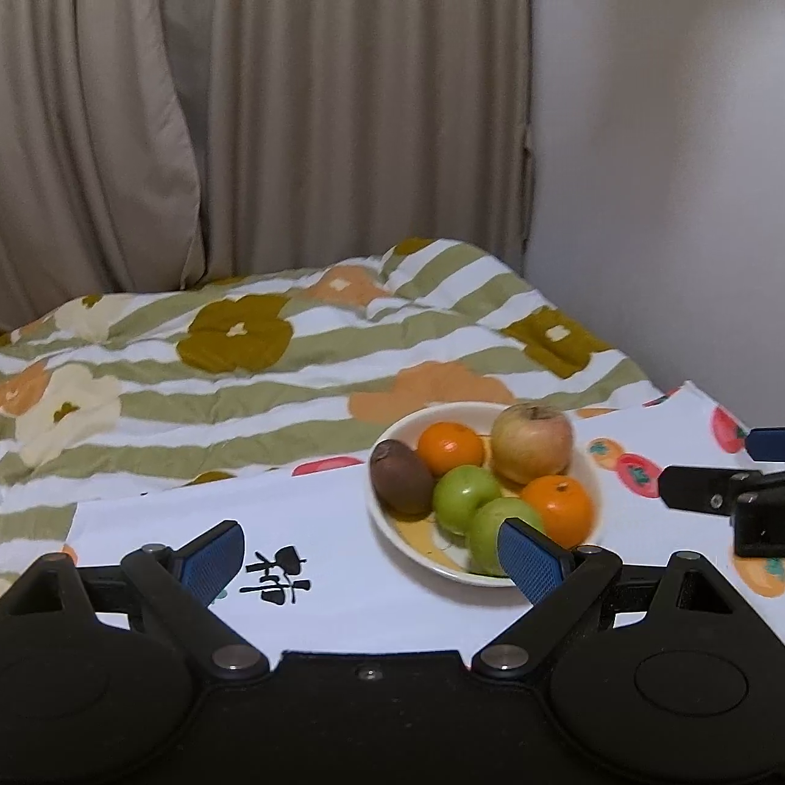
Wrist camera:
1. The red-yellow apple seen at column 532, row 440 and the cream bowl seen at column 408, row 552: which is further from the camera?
The red-yellow apple
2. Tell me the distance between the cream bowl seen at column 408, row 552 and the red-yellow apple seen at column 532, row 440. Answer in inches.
5.3 in
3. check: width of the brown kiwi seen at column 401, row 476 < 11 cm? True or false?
True
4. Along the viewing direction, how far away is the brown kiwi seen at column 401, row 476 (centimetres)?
33.3 cm
